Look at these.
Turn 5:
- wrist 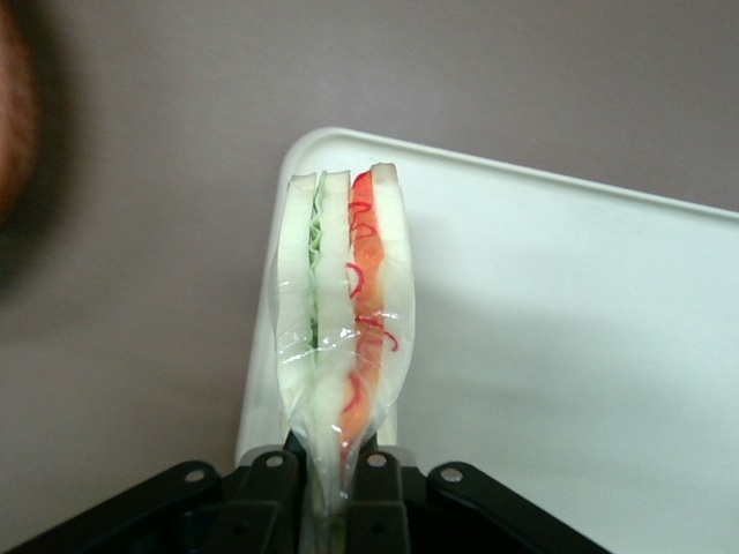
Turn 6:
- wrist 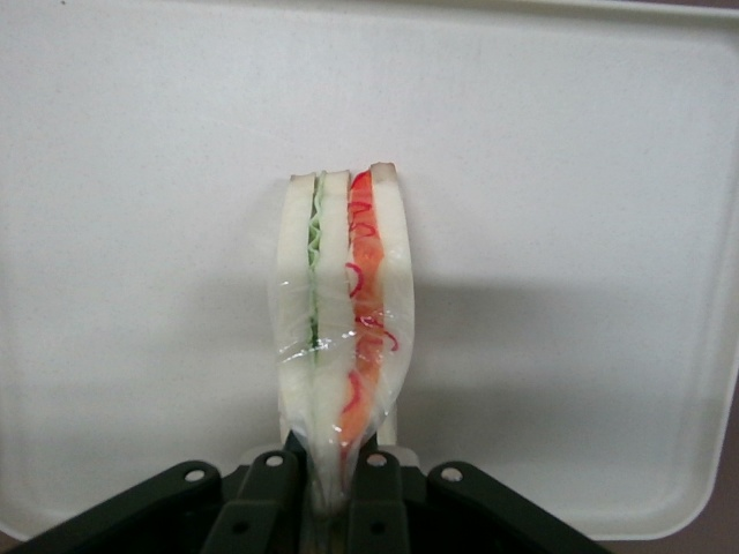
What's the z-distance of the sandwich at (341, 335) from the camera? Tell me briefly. 14.0 centimetres.
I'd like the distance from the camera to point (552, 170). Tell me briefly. That's 21.3 centimetres.
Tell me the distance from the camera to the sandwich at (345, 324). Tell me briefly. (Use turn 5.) That's 14.1 centimetres.
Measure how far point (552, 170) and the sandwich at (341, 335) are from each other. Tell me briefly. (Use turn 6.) My estimate is 13.9 centimetres.
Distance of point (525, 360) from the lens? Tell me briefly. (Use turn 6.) Looks like 23.0 centimetres.
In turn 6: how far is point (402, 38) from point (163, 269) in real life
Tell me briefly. ~15.3 centimetres
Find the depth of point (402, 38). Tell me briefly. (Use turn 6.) It's 19.8 centimetres away.
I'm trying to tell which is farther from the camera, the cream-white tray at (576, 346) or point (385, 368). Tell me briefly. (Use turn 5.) It's the cream-white tray at (576, 346).
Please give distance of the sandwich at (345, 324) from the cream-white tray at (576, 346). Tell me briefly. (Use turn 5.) 21.7 centimetres or so.
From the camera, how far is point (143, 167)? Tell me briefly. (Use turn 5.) Around 29.4 centimetres.
